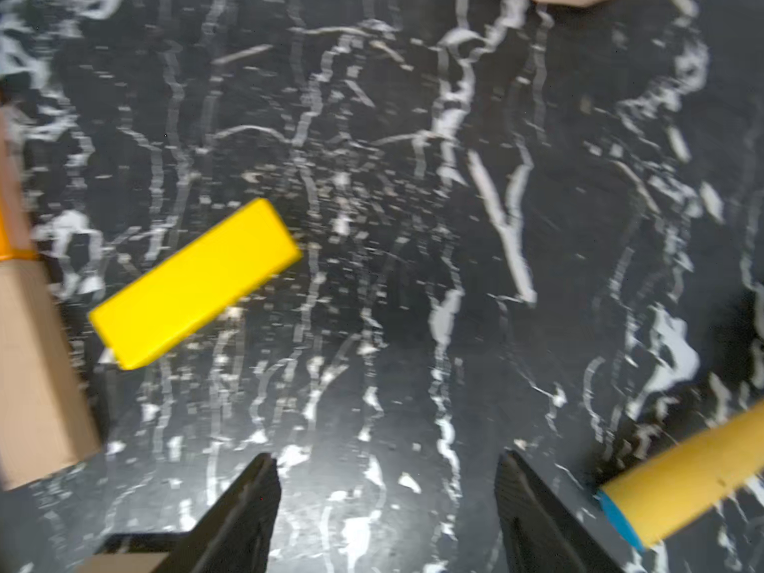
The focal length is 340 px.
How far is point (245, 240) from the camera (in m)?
0.154
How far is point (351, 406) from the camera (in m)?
0.169
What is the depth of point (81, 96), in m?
0.166
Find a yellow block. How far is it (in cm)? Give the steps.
Location: (193, 285)
Edge pixels: (106, 347), (284, 225)
Size in pixels = √((284 - 106)² + (347 - 225)²) = 216 px
True size ≈ 9.2 cm
Depth = focal length × true size / size in pixels = 340 × 9.2 / 216 = 14.5 cm
